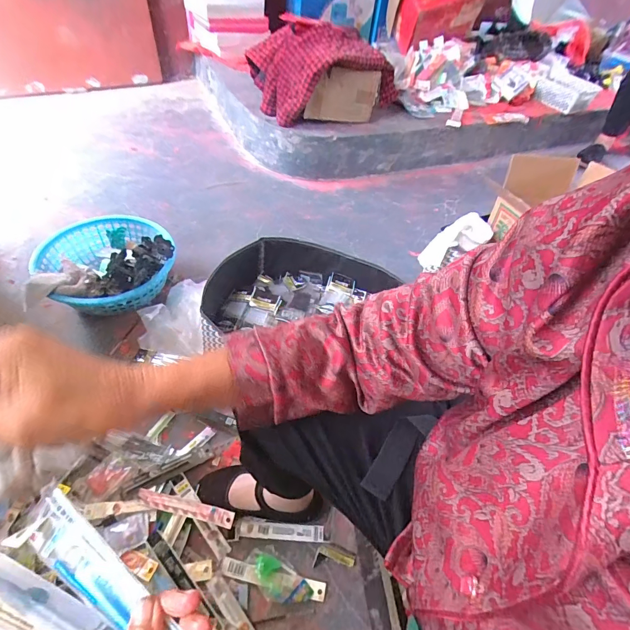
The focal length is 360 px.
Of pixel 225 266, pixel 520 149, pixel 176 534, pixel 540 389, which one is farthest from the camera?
pixel 520 149

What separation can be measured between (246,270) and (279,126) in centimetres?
70.3

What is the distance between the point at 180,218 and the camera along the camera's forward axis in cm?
121.1

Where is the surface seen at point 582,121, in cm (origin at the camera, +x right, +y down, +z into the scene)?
(149.1, -108.2, 201.7)

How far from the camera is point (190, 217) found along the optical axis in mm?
1217

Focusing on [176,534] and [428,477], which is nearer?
[428,477]

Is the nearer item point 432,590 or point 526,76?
point 432,590

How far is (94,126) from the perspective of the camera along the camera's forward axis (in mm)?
1581

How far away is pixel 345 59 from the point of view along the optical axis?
1236 mm

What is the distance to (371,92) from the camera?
1.445 m

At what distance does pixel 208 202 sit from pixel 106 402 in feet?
3.955

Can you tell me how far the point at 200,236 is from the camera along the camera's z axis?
3.879 ft

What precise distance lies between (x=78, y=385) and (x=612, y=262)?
0.921ft

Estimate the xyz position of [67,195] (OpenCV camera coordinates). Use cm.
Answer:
(-86.3, -41.7, 126.2)

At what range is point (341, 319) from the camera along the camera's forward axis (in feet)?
1.033

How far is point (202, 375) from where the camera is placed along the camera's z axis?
10.05 inches

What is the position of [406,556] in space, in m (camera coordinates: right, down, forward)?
(0.082, 0.215, 0.322)

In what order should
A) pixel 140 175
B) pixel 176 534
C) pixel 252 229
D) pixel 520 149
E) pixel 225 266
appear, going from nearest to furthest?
pixel 176 534, pixel 225 266, pixel 252 229, pixel 140 175, pixel 520 149

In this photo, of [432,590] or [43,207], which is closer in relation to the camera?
[432,590]

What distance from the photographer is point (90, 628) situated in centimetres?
21.5

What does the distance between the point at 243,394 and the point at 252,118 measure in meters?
1.377

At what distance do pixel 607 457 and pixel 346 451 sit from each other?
0.859ft

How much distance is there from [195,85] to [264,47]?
2.570 ft
